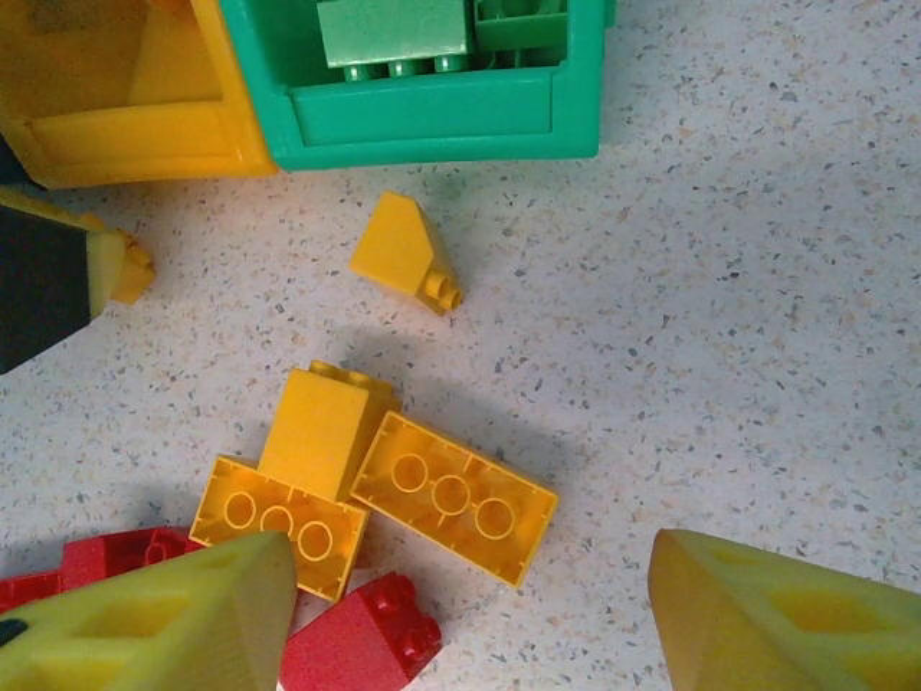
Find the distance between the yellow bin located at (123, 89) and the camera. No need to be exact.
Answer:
11 inches
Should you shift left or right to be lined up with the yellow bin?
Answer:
Left
